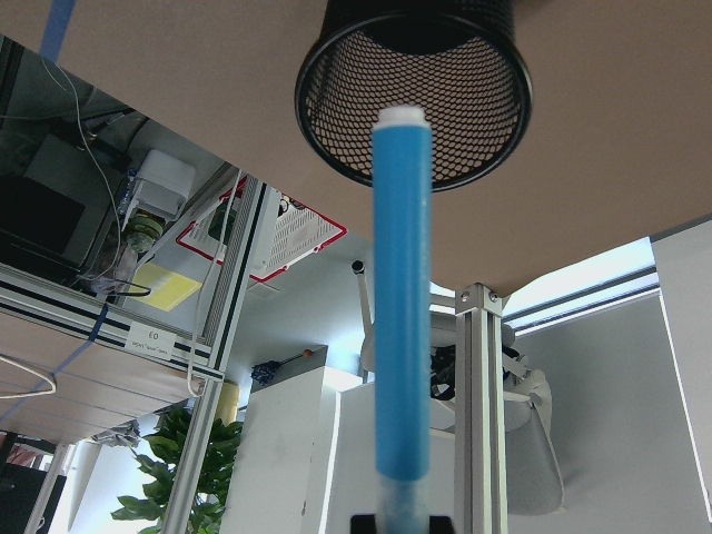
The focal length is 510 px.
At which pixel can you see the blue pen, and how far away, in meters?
[401,300], 0.107 meters

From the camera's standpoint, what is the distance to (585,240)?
0.409 meters

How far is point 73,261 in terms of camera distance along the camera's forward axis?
49.60 inches

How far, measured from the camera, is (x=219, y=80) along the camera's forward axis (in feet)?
1.031

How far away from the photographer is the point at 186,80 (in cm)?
31.6

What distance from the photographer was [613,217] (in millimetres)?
382

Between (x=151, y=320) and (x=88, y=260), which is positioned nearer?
(x=151, y=320)

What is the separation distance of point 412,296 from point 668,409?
174.4 centimetres

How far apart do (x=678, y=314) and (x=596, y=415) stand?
44.6cm

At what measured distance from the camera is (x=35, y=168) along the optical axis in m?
1.291

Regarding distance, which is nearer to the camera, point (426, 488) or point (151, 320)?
point (426, 488)

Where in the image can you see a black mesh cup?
[474, 124]

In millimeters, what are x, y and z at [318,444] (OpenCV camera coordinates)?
(-200, 956, 2736)

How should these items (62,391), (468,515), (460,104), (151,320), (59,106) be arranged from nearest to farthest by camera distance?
(460,104), (468,515), (151,320), (62,391), (59,106)

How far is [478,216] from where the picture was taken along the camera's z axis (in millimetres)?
399

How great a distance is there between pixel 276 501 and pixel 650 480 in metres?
1.945

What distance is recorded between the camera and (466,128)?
0.779ft

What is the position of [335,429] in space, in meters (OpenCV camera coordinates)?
(-0.115, 0.909, 2.829)

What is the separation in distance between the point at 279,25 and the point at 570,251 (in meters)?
0.288
